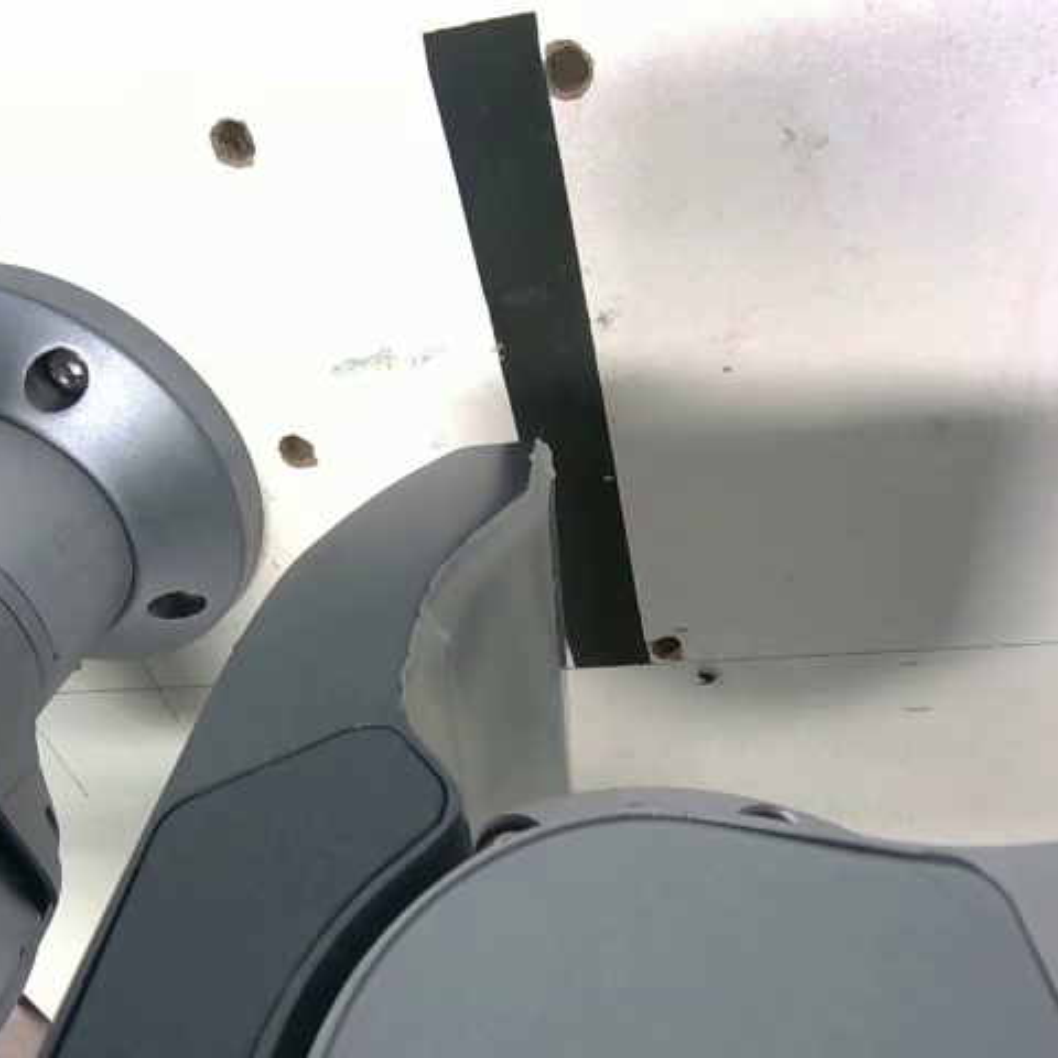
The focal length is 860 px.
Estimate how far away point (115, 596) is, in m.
0.19
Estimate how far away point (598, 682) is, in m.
0.23
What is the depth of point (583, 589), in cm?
21.3
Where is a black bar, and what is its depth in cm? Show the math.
Pixel: (536, 331)
Endpoints: (499, 353), (592, 336)
Size in pixels = √((592 − 499)² + (353 − 336)²) = 95 px
Actual size ≈ 2.0 cm
Depth = focal length × actual size ÷ size in pixels = 860 × 2.0 ÷ 95 = 18.1 cm
